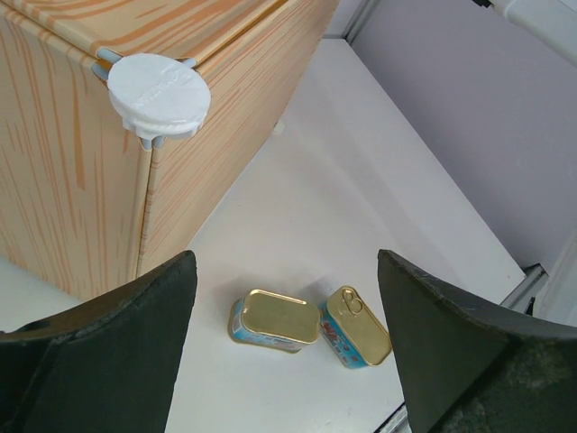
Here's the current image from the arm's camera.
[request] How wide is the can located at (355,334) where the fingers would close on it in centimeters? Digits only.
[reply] 6.8
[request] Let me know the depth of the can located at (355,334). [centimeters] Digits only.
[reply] 43.2
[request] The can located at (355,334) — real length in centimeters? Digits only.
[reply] 9.7
